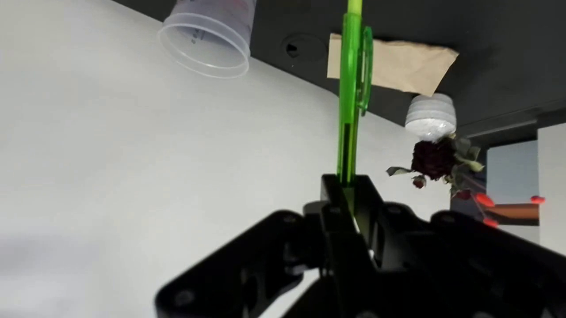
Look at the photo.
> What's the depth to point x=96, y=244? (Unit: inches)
20.2
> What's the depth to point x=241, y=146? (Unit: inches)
24.6
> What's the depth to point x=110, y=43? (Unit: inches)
20.5
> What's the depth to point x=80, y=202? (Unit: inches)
19.9
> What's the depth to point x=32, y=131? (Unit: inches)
19.2
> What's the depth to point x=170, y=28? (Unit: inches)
12.5
